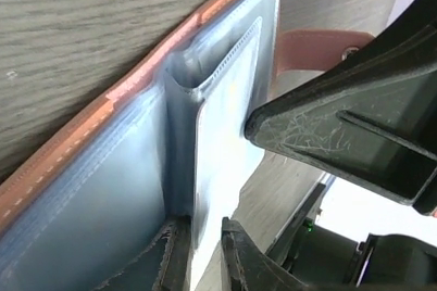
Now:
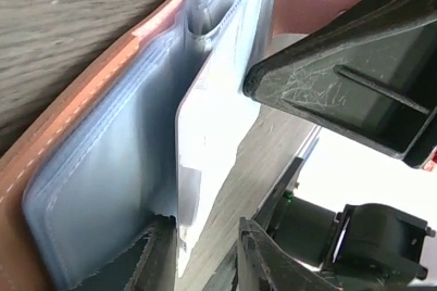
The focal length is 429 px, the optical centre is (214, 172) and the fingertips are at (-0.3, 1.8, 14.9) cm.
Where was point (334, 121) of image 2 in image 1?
[338, 165]
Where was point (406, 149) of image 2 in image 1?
[415, 195]
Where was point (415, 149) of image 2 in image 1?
[425, 195]
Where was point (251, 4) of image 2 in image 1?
[246, 50]
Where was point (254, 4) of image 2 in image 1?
[251, 49]
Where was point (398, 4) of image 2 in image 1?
[405, 49]
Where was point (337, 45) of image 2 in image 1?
[339, 91]
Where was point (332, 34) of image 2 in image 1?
[334, 79]
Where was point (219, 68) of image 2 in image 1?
[214, 117]
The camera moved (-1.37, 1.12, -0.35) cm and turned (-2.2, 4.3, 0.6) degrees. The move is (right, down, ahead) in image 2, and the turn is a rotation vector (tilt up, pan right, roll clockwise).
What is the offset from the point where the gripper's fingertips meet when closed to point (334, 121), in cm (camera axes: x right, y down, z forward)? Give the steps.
In image 1: (338, 165)
Lens distortion: small
With the camera's turn undone = (338, 165) rotated by (2.2, -4.3, -0.6) degrees = (304, 148)
Shift in x = 304 - 334 = -30 px
Pixels from centre = 304 - 214 = 90 px
Depth = (focal length * move right - pixels from centre * move ahead) / shift = (429 * (-1.37) - 90 * (-0.35)) / (-30) = (-587.73 - (-31.5)) / (-30) = -556.23 / (-30) = 18.5 cm
Right of the camera = (x - centre x) * depth / focal length = (334 - 214) * 18.5 / 429 = 5.2 cm
Down from the camera = (y - centre y) * depth / focal length = (121 - 172) * 18.5 / 429 = -2.2 cm
Offset = (right, down, depth) - fingertips = (5.2, -2.2, 18.5) - (-0.3, 1.8, 14.9) = (5.5, -4.0, 3.6) cm
Between the fingers? no
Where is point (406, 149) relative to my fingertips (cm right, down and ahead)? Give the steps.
In image 1: (415, 195)
Lens distortion: small
With the camera's turn undone = (415, 195) rotated by (2.2, -4.3, -0.6) degrees = (377, 176)
Shift in x = 377 - 406 = -29 px
Pixels from centre = 377 - 214 = 163 px
Depth = (focal length * move right - pixels from centre * move ahead) / shift = (429 * (-1.37) - 163 * (-0.35)) / (-29) = (-587.73 - (-57.05)) / (-29) = -530.68 / (-29) = 18.3 cm
Right of the camera = (x - centre x) * depth / focal length = (406 - 214) * 18.3 / 429 = 8.2 cm
Down from the camera = (y - centre y) * depth / focal length = (149 - 172) * 18.3 / 429 = -1.0 cm
Offset = (right, down, depth) - fingertips = (8.2, -1.0, 18.3) - (-0.3, 1.8, 14.9) = (8.5, -2.8, 3.4) cm
Between the fingers? no
